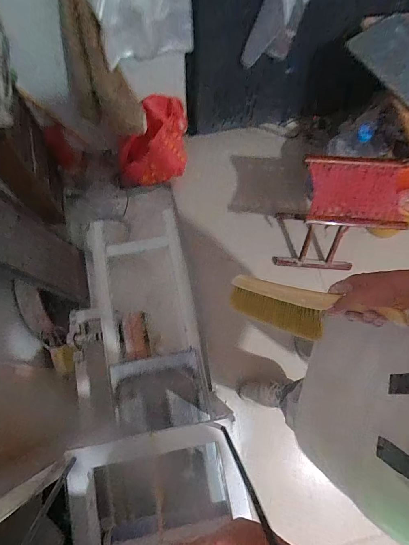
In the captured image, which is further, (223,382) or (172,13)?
(223,382)

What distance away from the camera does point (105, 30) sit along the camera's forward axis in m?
1.017

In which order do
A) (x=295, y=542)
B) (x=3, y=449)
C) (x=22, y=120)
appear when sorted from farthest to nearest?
(x=22, y=120) → (x=295, y=542) → (x=3, y=449)

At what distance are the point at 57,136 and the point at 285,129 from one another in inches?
45.98

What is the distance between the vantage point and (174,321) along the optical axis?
1.324m

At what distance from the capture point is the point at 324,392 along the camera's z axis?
0.641 metres

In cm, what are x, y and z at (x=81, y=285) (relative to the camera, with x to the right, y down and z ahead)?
(-52.9, 6.3, 131.4)

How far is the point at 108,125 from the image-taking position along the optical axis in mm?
1346

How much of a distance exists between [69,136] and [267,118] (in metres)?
1.029

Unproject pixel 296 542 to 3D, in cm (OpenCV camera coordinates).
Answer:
(32.8, 96.4, 101.6)

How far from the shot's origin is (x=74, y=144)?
1.446m

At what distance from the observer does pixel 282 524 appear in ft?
3.435

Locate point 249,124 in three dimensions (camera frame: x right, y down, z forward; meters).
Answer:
(0.238, -0.783, 1.747)

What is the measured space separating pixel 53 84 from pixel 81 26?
239 mm

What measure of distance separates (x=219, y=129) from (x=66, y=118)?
2.490 feet

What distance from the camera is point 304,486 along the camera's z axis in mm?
1119

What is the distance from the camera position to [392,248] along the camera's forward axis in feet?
6.486

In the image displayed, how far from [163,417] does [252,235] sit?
1065mm

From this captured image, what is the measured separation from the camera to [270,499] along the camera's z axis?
109.0cm

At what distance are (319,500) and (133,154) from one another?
1596 millimetres

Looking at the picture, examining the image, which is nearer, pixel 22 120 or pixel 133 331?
pixel 133 331

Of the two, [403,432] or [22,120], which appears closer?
[403,432]

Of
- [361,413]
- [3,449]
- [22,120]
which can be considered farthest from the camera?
[22,120]
